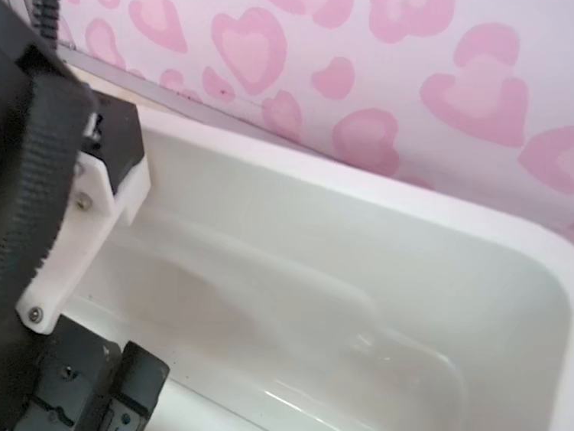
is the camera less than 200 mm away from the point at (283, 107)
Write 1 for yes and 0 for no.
0

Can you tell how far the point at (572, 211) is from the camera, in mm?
427

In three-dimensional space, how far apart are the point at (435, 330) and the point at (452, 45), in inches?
8

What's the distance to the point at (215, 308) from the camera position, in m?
0.31

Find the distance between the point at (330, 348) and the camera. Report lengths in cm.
29

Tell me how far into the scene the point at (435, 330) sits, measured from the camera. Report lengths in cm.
24

